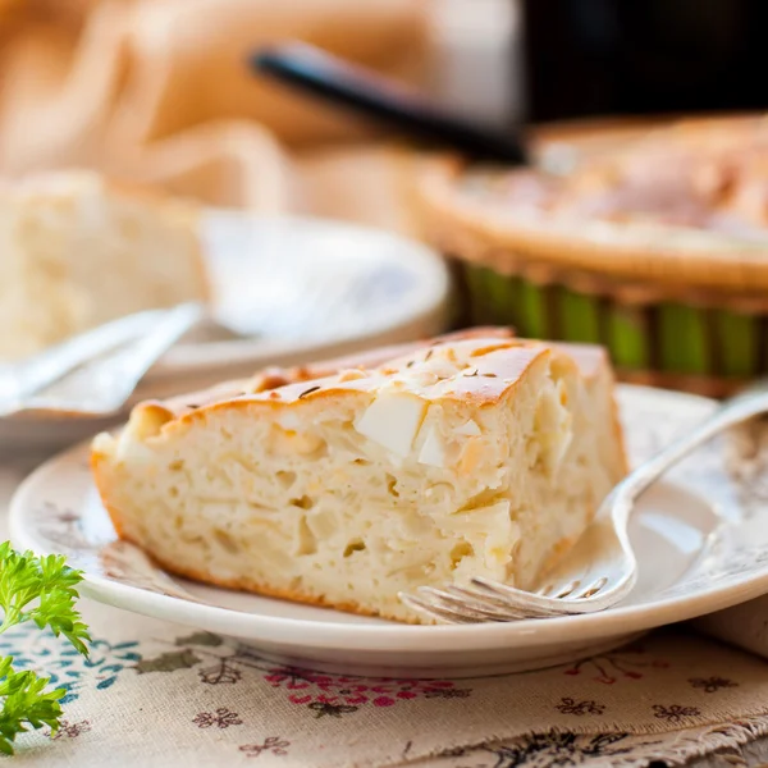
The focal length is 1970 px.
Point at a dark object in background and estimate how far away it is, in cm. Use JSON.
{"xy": [384, 101], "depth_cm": 74.0}
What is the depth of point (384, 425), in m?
0.378
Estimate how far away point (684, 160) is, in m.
0.603
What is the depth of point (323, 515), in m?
0.393
